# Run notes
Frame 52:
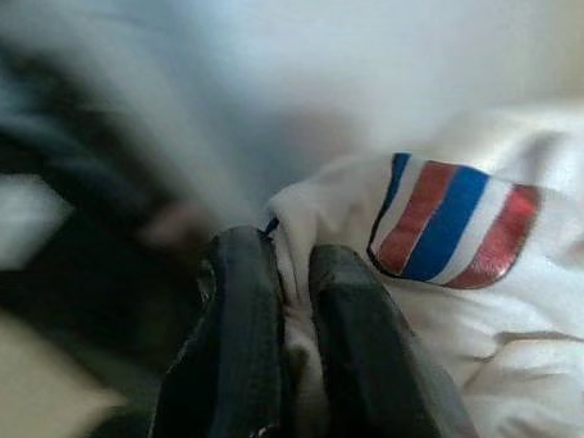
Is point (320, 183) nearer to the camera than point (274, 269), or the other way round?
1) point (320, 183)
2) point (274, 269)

2

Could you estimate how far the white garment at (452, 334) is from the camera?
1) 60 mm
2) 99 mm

2

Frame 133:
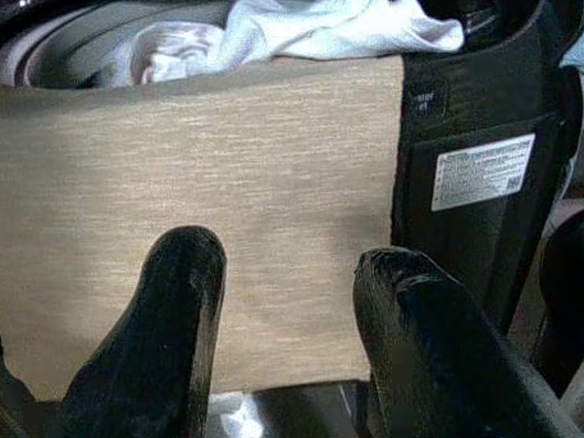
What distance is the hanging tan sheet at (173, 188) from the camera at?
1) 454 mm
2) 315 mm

2

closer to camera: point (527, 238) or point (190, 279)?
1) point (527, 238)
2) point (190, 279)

2

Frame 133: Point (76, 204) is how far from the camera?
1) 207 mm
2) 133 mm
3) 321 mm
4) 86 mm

3

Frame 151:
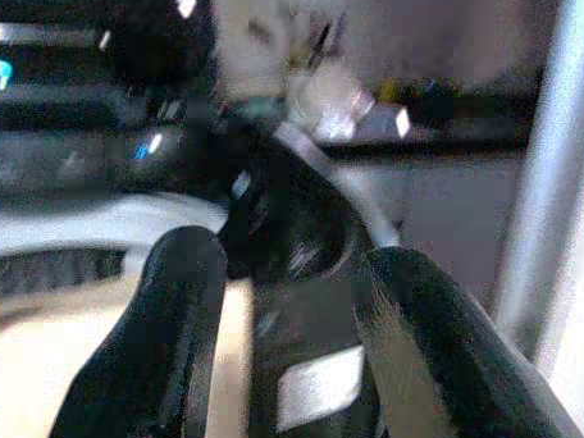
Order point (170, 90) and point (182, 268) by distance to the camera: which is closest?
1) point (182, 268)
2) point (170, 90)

1

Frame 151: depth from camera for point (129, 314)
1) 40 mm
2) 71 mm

2

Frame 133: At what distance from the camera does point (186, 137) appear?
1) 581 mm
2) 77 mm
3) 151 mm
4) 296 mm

4

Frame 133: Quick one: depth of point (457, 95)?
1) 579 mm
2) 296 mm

2

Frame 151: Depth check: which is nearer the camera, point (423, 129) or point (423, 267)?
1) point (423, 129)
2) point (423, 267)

2

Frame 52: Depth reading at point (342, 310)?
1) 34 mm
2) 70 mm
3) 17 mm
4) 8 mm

2

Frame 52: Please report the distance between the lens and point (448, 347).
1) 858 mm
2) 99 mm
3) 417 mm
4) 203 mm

2

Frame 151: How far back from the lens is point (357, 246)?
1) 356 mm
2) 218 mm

1

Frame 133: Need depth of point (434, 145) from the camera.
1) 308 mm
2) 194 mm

1

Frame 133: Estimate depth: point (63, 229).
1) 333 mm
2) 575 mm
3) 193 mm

1

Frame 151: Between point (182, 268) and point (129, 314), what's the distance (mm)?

14 mm

